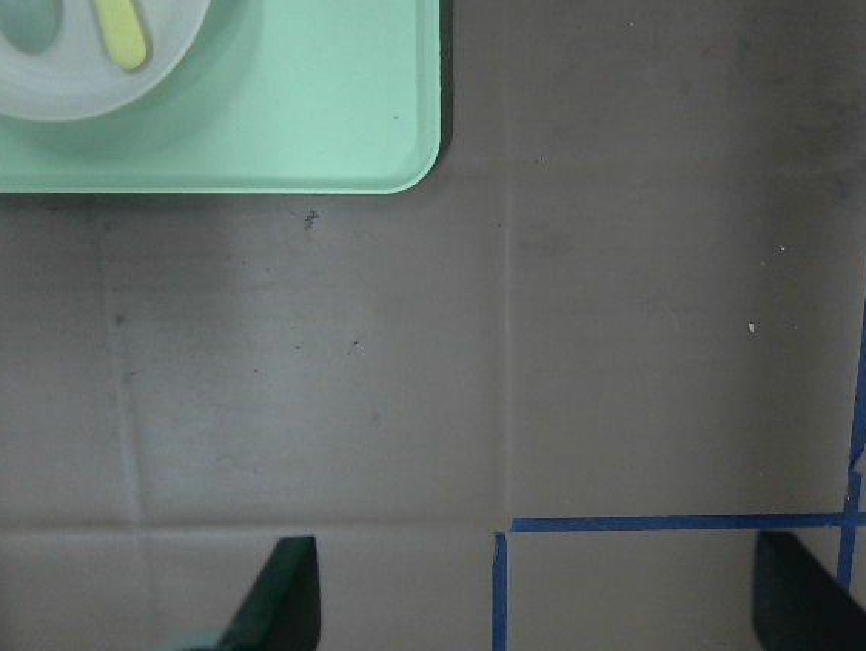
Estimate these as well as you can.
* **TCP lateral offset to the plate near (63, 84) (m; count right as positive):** -0.260
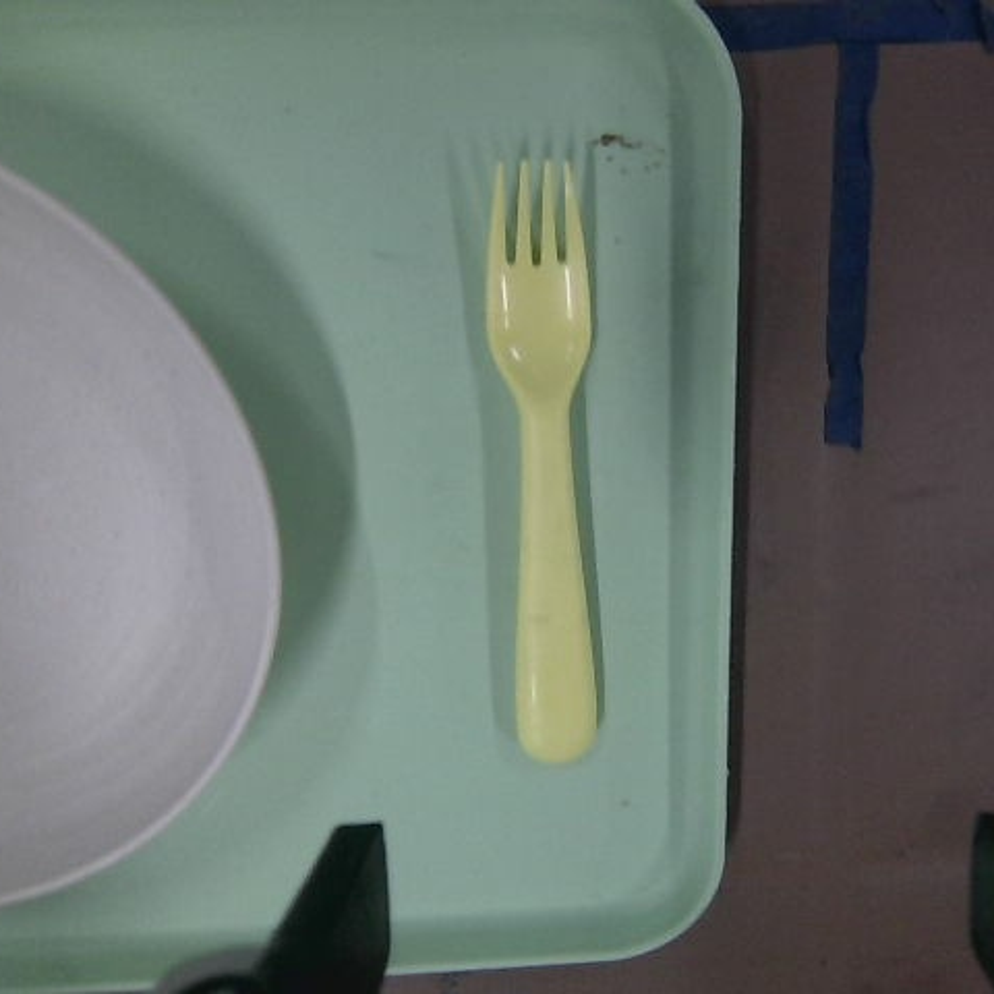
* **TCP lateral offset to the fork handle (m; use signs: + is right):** -0.026
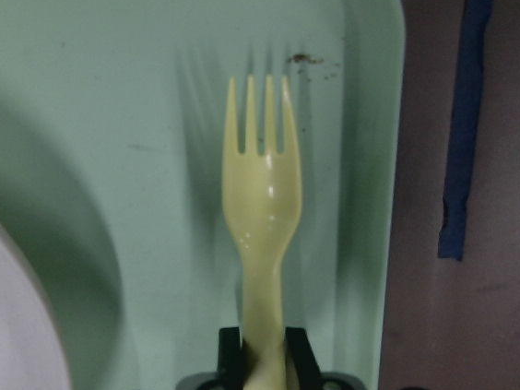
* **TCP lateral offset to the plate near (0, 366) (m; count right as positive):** -0.102
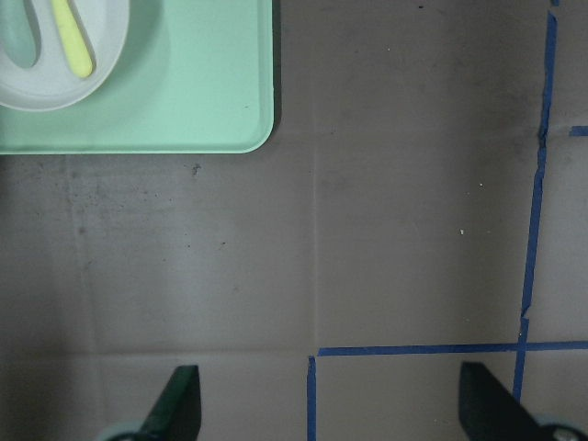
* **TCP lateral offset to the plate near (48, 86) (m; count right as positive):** -0.257
